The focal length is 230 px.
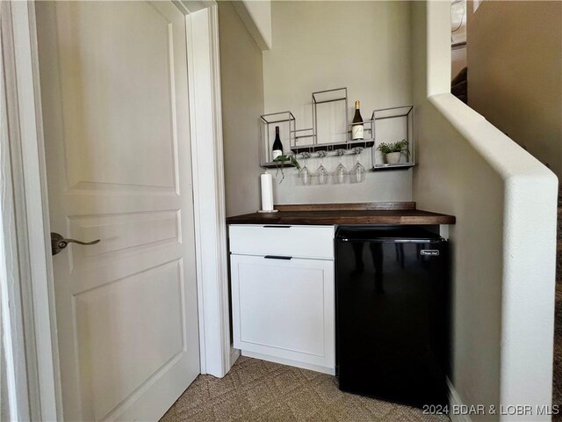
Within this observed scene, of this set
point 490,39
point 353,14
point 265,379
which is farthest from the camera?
point 490,39

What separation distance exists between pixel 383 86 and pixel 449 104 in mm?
753

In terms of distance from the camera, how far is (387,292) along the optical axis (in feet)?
3.57

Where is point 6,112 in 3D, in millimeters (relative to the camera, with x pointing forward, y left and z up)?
(531, 629, 224)

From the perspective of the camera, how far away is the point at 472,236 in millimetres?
895

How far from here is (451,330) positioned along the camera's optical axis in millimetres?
1092

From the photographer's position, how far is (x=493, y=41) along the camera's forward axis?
7.52 feet

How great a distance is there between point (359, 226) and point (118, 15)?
5.07 feet

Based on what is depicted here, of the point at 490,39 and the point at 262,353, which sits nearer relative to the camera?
the point at 262,353

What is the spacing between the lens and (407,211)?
158 cm

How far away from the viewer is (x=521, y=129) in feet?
6.56

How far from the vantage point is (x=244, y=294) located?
1405 millimetres

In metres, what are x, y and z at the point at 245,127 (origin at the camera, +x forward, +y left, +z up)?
(1.72, 0.26, 0.62)

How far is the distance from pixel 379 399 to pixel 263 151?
1.83 metres

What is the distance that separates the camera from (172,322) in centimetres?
117

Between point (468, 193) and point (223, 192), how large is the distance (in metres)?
1.16

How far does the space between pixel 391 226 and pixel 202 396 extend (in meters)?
1.41

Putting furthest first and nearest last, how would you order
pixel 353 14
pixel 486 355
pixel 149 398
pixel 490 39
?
pixel 490 39 → pixel 353 14 → pixel 149 398 → pixel 486 355

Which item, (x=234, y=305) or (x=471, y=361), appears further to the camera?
(x=234, y=305)

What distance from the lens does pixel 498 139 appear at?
88cm

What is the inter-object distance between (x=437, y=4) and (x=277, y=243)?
162cm

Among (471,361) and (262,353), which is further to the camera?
(262,353)

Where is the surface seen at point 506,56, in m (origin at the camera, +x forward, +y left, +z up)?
(2.13, -2.08, 1.42)
